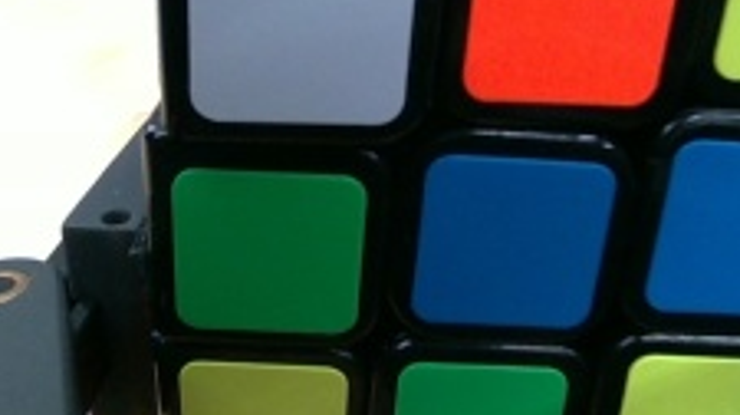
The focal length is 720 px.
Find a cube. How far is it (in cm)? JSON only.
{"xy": [524, 172], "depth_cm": 6.6}
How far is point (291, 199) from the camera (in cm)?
6.7
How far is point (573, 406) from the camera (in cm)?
7.4
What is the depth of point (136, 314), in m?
0.076
